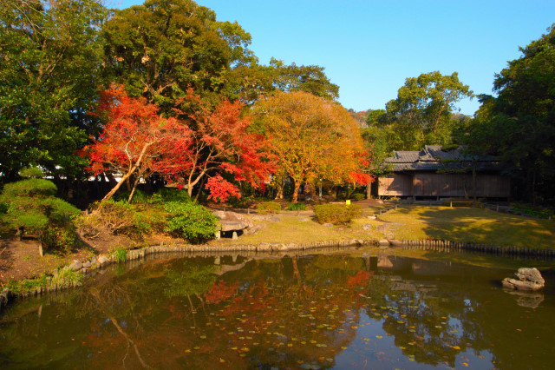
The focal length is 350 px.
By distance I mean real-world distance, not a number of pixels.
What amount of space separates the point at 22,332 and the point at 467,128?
1345 inches

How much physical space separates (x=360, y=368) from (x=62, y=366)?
17.4 ft

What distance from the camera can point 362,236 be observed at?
20422 mm

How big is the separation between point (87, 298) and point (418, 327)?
889 cm

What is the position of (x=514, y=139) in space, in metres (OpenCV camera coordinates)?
(17.17, -3.30, 25.45)

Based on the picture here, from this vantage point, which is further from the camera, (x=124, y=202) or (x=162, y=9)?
(x=162, y=9)

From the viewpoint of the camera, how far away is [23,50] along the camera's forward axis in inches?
578

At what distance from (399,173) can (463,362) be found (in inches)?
1176

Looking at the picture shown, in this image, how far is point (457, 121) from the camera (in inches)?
1753

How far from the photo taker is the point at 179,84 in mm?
22031

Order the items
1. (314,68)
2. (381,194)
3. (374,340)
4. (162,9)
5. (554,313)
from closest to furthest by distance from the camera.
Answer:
(374,340)
(554,313)
(162,9)
(381,194)
(314,68)

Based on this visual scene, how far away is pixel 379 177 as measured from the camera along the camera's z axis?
116 ft

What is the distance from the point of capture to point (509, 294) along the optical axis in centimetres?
1099

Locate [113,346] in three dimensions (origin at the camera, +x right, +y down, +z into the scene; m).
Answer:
(-3.29, 3.24, 7.04)

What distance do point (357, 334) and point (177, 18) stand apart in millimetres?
19309

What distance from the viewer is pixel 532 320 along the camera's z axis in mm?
8758

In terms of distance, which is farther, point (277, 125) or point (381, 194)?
point (381, 194)

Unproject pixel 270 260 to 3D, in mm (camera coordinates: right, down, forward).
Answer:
(-335, 3413, 16000)

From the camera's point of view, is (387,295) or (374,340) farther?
(387,295)

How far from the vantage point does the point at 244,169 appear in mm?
21906

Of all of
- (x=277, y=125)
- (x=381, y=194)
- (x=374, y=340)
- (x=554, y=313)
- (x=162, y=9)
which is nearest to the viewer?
(x=374, y=340)

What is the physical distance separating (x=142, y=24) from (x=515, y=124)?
81.9 ft

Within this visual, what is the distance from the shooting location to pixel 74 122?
1967cm
